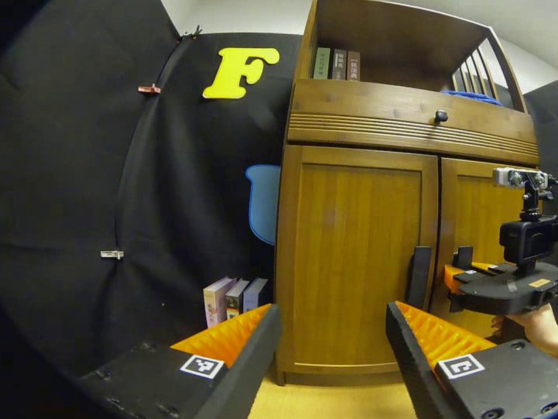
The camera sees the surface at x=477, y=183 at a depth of 36 cm.
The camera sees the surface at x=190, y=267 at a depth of 88 cm.
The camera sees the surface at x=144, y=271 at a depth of 84 cm.
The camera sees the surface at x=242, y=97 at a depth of 90 cm.
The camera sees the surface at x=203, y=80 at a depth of 90 cm.
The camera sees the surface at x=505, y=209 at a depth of 35 cm.
